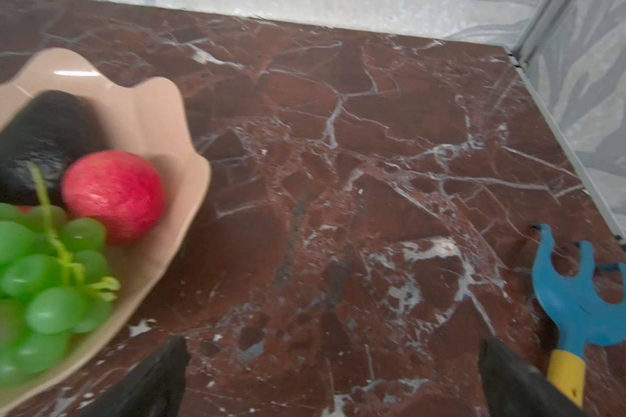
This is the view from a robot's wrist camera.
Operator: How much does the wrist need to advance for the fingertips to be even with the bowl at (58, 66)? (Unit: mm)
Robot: Roughly 196 millimeters ahead of the tips.
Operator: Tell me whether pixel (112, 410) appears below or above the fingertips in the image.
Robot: In the image, pixel (112, 410) is below the fingertips.
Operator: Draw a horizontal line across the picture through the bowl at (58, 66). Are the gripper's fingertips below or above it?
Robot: In the picture, the gripper's fingertips are below the bowl at (58, 66).
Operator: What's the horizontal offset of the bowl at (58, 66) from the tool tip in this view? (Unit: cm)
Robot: For the bowl at (58, 66): 21.7 centimeters left.
